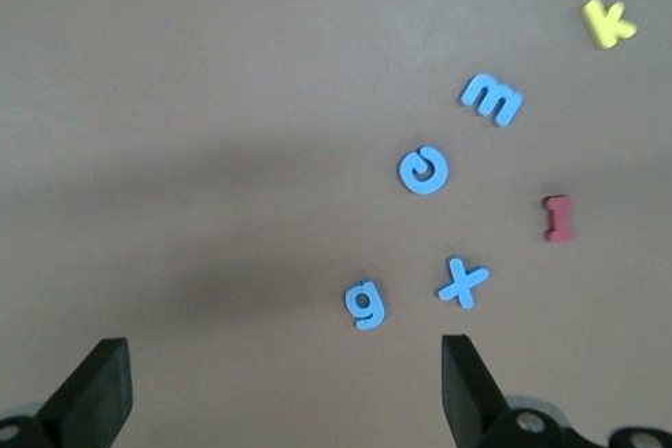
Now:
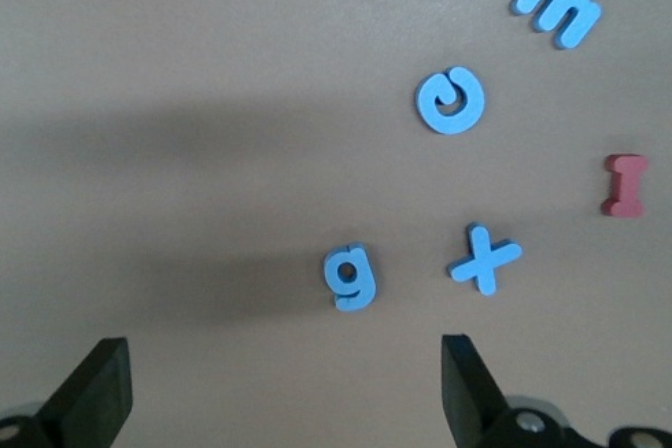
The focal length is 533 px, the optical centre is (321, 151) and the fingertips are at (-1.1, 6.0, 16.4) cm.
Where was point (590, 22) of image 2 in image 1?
[515, 106]
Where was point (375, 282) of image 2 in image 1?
[383, 306]
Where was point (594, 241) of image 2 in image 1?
[541, 262]
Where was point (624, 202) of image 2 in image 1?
[559, 230]
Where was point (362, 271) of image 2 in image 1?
[373, 299]
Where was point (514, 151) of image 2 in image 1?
[474, 201]
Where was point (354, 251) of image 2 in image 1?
[366, 284]
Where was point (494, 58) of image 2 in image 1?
[451, 137]
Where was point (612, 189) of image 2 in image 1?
[549, 222]
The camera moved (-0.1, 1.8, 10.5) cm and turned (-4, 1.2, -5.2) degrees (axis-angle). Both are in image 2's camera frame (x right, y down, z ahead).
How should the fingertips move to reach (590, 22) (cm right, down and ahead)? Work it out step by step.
Same point in image 1: (515, 106)
Lens distortion: small
Without the rotation = (515, 106) rotated by (4, -1.2, 5.2) degrees = (509, 86)
Shift in x = 509 - 590 = -81 px
Pixels from centre = 509 - 321 = 188 px
Depth = (focal length * move right - pixels from centre * move ahead) / shift = (533 * (-0.1) - 188 * 10.5) / (-81) = (-53.3 - 1974) / (-81) = -2027.3 / (-81) = 25.0 cm
Right of the camera ~ 12.8 cm
Down from the camera ~ -6.1 cm
From the fingertips = (right, down, depth) - fingertips = (12.8, -6.1, 25.0) - (-1.1, 6.0, 16.4) = (13.9, -12.1, 8.6) cm
Between the fingers? no
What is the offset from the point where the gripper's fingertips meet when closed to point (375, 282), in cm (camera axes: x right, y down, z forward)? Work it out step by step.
Same point in image 1: (383, 306)
Lens distortion: small, but there's too little parallax to triangulate reliably
Estimated depth ~ 27.3 cm
Right of the camera = (x - centre x) * depth / focal length = (375 - 321) * 27.3 / 533 = 2.8 cm
Down from the camera = (y - centre y) * depth / focal length = (282 - 151) * 27.3 / 533 = 6.7 cm
From the fingertips = (right, down, depth) - fingertips = (2.8, 6.7, 27.3) - (-1.1, 6.0, 16.4) = (3.9, 0.7, 10.9) cm
Between the fingers? no
